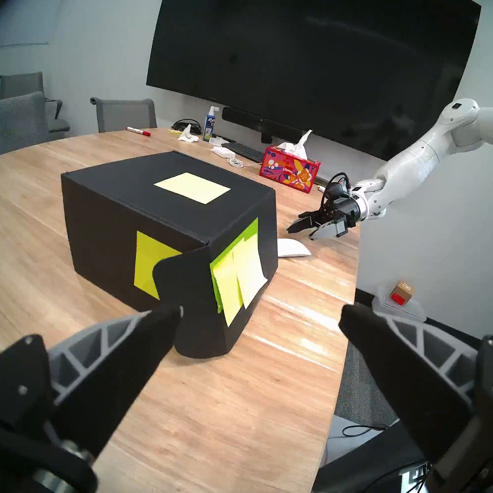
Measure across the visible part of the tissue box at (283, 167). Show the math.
Actual size ≈ 22.4 cm
Edges: (263, 160), (315, 178)
Size in pixels = √((315 - 263)² + (178 - 160)²) = 55 px
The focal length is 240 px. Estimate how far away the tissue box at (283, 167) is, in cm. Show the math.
Distance from the camera = focal length × actual size / size in pixels = 240 × 22.4 / 55 = 97.7 cm
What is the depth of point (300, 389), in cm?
28.8
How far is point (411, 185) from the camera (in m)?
0.58
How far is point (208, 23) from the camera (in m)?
1.09
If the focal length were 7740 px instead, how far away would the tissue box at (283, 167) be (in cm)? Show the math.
Distance from the camera = focal length × actual size / size in pixels = 7740 × 22.4 / 55 = 3152.3 cm
